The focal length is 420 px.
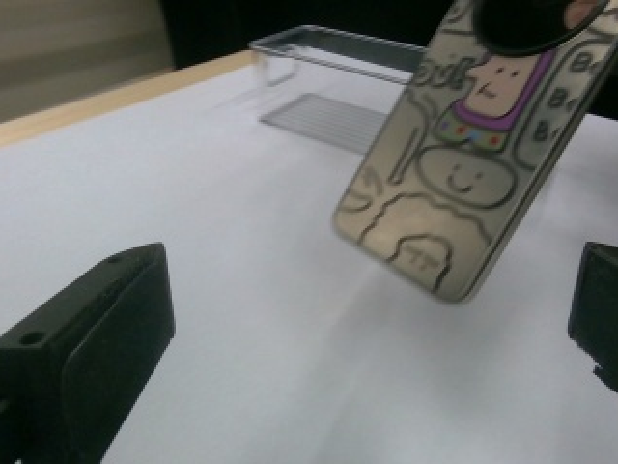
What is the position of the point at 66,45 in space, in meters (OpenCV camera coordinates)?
(-0.806, -0.621, 1.422)

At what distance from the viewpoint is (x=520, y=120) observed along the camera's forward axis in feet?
0.544

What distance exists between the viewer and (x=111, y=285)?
0.237ft

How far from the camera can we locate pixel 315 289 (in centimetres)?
24.7

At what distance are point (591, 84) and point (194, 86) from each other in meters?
0.427

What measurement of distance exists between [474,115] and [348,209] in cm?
7.1

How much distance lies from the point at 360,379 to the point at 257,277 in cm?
8.8

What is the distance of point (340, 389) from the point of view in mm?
197

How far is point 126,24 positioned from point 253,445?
174.5cm

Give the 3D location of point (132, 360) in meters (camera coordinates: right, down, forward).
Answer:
(-0.031, 0.023, 0.076)

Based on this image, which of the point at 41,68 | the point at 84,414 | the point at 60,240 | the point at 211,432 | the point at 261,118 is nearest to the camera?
the point at 84,414

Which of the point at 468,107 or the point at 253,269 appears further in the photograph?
the point at 253,269

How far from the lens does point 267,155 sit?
1.212ft

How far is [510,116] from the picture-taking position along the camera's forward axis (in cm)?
16.9

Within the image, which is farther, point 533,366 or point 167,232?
point 167,232

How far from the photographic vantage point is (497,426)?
185mm

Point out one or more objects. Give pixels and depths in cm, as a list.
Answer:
- phone case (485,124): 17.4 cm

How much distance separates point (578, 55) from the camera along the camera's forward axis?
15.6 centimetres
